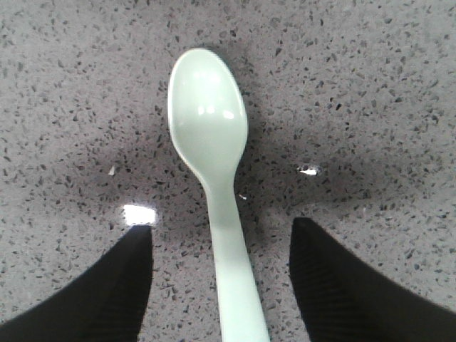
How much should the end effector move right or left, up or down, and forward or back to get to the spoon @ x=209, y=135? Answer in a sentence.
Relative to the gripper's fingertips, the spoon @ x=209, y=135 is positioned 0.4 centimetres left, 2.3 centimetres up and 4.8 centimetres forward.

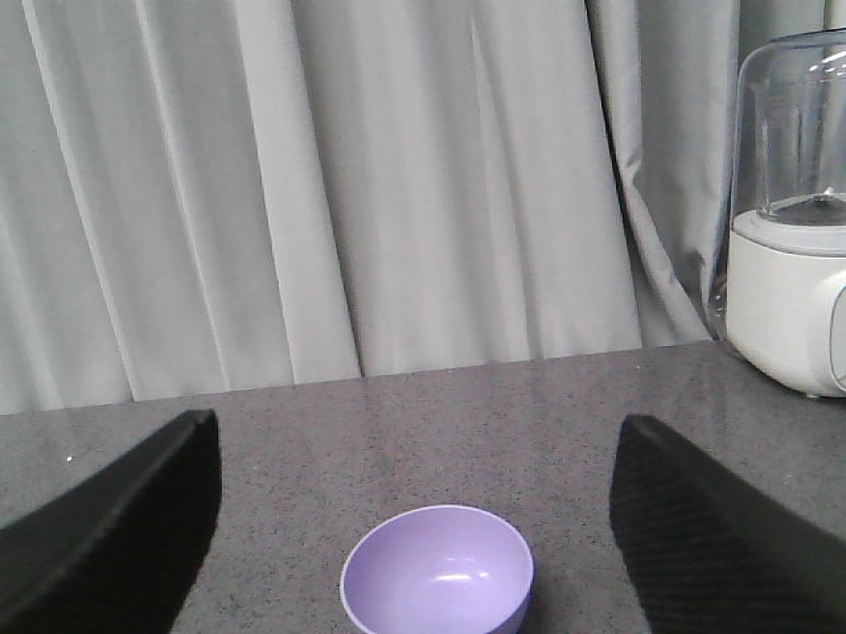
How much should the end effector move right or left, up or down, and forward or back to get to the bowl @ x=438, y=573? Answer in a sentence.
Relative to the gripper's fingertips, the bowl @ x=438, y=573 is positioned 1.6 centimetres right, 30.9 centimetres down and 29.3 centimetres forward.

